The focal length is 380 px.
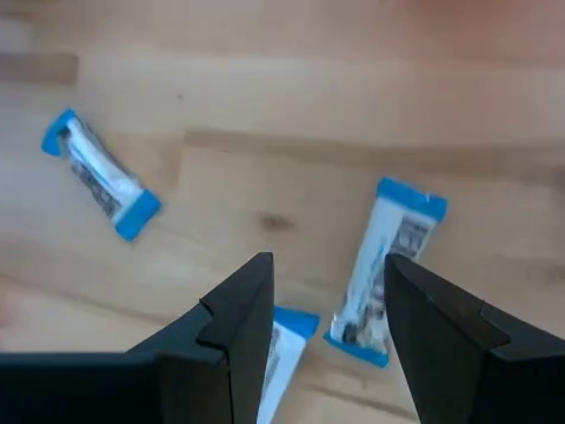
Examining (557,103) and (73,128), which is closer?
(557,103)

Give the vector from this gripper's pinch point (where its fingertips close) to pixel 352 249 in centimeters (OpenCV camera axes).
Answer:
(2.0, 0.1, 8.8)

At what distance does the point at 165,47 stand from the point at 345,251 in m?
0.17

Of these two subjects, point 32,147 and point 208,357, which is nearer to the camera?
point 208,357

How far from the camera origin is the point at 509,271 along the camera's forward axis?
0.557 ft

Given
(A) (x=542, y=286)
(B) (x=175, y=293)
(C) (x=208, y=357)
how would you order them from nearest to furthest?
(C) (x=208, y=357) → (A) (x=542, y=286) → (B) (x=175, y=293)

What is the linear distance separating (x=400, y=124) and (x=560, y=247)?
0.302ft

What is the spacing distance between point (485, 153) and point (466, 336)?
5.38 inches

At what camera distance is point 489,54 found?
176 millimetres

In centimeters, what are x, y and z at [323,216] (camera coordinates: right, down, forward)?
(2.2, 0.2, 20.3)

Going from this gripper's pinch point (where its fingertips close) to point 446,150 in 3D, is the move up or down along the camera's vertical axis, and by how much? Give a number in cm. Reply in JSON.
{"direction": "up", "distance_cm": 4.8}

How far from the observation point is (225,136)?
0.744 ft

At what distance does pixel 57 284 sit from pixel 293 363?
0.18 meters

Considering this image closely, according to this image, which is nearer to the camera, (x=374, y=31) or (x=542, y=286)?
(x=542, y=286)

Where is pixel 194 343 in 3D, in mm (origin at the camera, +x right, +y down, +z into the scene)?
(-14, 20, 60)

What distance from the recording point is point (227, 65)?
22.8cm

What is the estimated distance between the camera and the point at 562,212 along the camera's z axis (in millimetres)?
163

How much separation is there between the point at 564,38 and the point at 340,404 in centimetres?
20.5

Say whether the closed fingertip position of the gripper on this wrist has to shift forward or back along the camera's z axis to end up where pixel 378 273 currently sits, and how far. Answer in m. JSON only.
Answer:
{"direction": "forward", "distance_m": 0.067}

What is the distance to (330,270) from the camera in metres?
0.20

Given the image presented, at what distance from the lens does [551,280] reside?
6.43 inches

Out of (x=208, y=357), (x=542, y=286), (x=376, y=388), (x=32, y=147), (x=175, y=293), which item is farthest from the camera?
(x=32, y=147)

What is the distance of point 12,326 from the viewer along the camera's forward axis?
0.28m

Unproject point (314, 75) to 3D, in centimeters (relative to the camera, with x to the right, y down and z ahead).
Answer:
(1.8, -7.4, 20.8)

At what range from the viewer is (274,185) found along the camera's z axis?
0.21 metres

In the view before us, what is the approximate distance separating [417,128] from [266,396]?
0.15 meters

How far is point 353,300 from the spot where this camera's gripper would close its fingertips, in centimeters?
7.4
